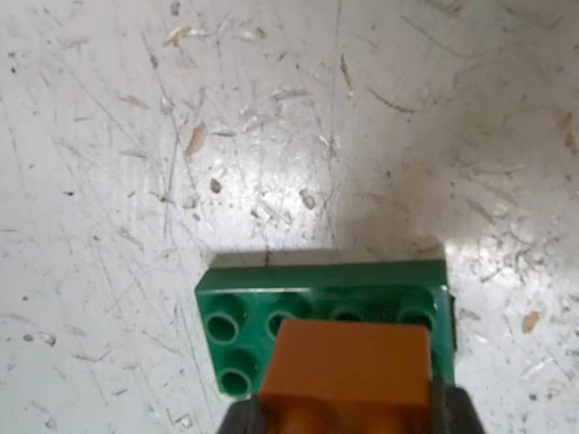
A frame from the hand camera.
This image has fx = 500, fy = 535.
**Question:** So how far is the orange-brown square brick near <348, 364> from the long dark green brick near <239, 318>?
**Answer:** 4.8 centimetres

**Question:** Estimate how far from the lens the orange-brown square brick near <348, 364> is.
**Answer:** 8.9 centimetres

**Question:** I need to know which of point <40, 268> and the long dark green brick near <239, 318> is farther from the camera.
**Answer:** point <40, 268>

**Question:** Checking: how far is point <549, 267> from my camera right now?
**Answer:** 12.0 centimetres

